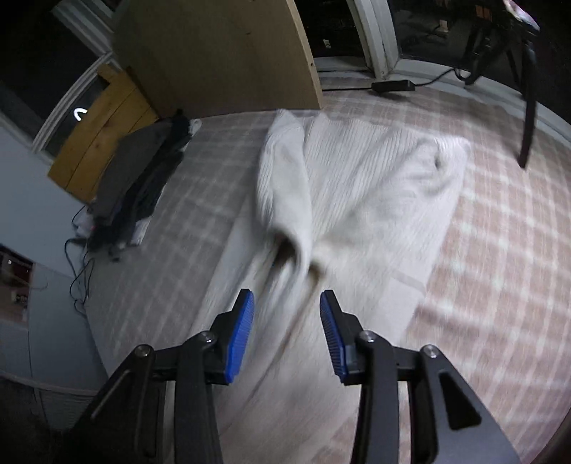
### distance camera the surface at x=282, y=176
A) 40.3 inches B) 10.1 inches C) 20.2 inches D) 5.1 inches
B

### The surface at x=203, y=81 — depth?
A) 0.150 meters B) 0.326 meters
B

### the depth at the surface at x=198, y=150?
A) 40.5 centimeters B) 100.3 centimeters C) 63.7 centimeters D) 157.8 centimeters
A

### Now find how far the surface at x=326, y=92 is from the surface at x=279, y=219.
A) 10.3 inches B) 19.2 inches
A

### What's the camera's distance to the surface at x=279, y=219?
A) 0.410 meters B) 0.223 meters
B

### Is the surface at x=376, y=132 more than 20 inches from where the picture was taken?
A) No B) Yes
A

